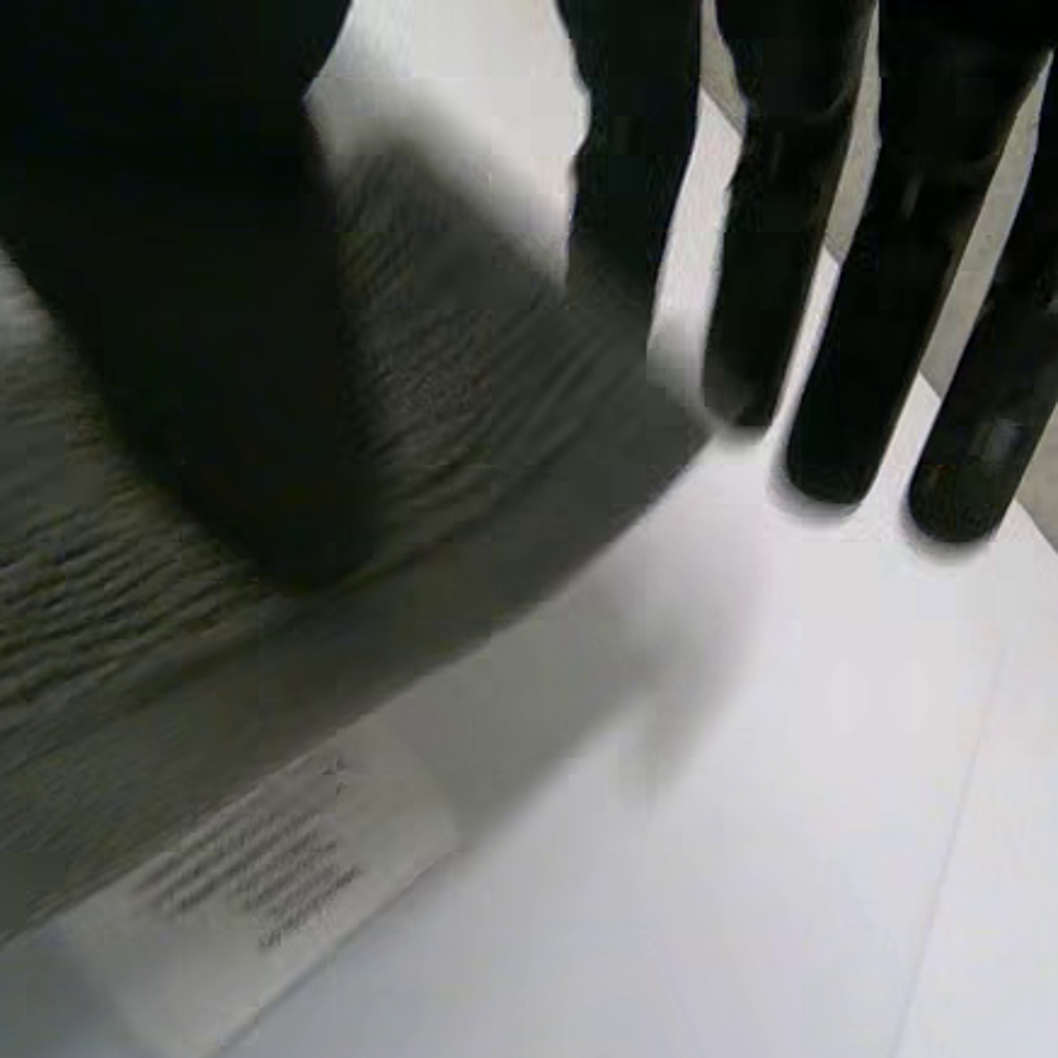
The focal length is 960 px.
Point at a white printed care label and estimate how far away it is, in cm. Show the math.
Position in the image: (219, 921)
Edge pixels: (114, 1006), (419, 772)
Size in the image = sqrt((419 - 114)**2 + (1006 - 772)**2) = 384 px
Physical size ~ 5.5 cm
Distance = focal length * physical size / size in the image = 960 * 5.5 / 384 = 13.8 cm
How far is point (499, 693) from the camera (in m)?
0.18
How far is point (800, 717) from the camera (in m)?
0.25
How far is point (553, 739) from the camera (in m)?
0.19
